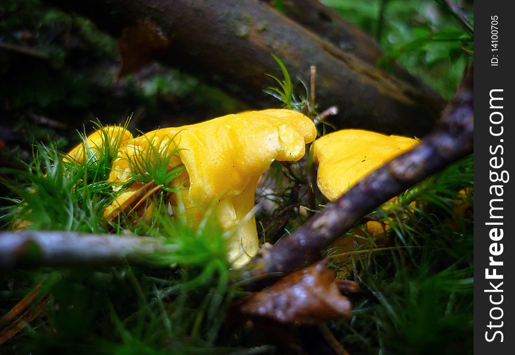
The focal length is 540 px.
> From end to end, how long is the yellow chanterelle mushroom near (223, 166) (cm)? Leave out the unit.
7.0
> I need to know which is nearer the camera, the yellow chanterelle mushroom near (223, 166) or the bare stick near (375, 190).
bare stick
